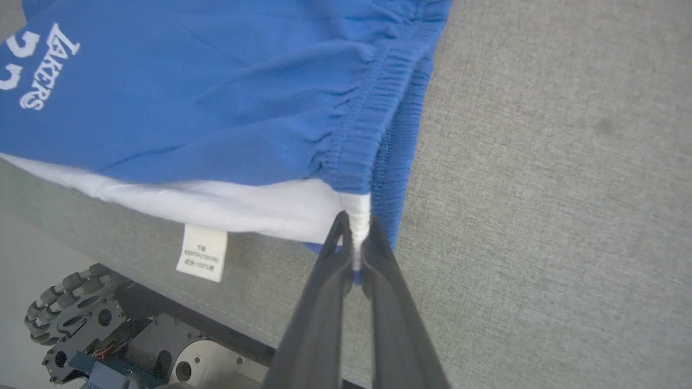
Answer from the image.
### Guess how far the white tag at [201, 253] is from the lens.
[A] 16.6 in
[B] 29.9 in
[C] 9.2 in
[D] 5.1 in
[D]

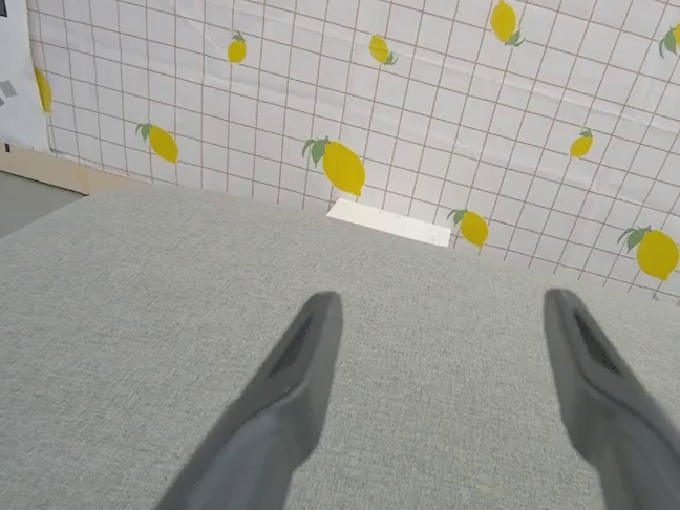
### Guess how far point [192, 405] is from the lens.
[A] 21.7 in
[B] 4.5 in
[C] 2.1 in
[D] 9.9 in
[D]

